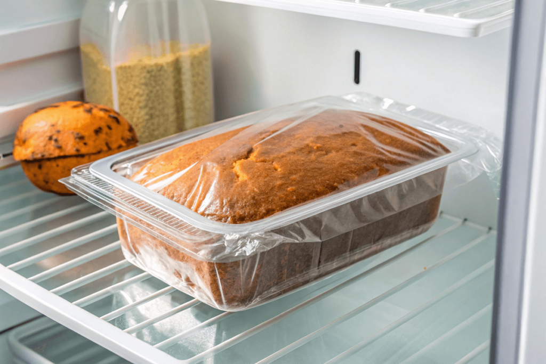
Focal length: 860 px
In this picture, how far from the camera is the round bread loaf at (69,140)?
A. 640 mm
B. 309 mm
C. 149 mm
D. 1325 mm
A. 640 mm
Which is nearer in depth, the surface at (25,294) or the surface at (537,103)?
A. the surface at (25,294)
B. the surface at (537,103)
B. the surface at (537,103)
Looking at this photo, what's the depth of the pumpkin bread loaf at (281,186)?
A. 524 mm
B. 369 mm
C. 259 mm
A. 524 mm
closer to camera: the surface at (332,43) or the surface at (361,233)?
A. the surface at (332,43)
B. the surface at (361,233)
B. the surface at (361,233)
